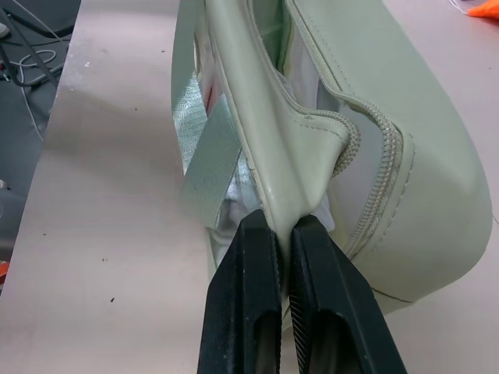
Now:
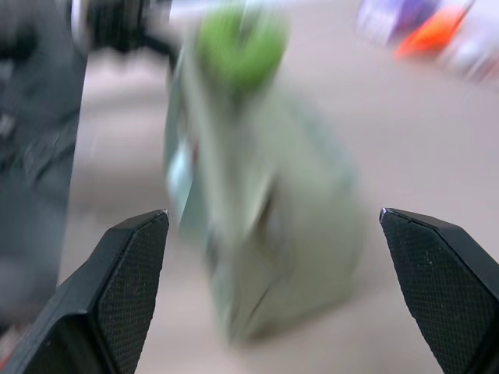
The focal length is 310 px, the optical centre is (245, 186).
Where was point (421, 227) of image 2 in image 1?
on the gripper
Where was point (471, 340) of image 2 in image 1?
on the gripper
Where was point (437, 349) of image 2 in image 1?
on the gripper
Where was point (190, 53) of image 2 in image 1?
out of view
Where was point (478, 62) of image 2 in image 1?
out of view
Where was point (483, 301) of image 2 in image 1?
on the gripper
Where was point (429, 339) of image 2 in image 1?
on the gripper
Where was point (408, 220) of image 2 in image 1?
on the gripper
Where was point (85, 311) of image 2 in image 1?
on the gripper
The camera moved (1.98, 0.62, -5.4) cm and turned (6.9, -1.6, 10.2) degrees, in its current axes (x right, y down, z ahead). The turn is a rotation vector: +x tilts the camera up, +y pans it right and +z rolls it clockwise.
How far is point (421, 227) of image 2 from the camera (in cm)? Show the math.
Match in image 1: it moves with the camera, so can't triangulate
Depth by eye: about 8.0 cm
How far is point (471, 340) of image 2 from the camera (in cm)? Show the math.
Match in image 1: it moves with the camera, so can't triangulate
Depth by eye: about 6.3 cm
